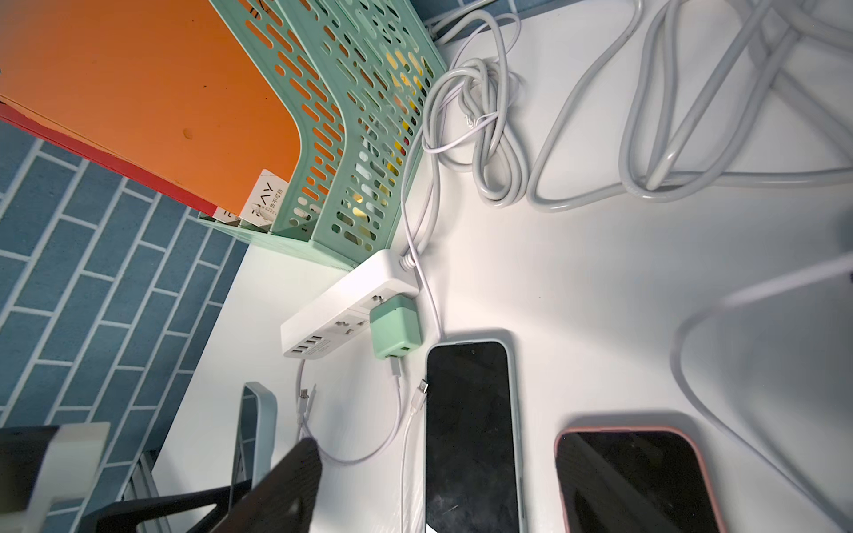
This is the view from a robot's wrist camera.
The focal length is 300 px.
How far ahead of your fingertips is the white power strip, counting only the way the gripper faces in inches? Reply in plain English. -> Roughly 6.8 inches ahead of the tips.
my fingertips and the green charger, less than 9 inches apart? Write 1 for yes and 0 for no. -> 1
How far left or right of the fingertips is the white power strip in inches? Reply in plain English. -> 3.6 inches left.
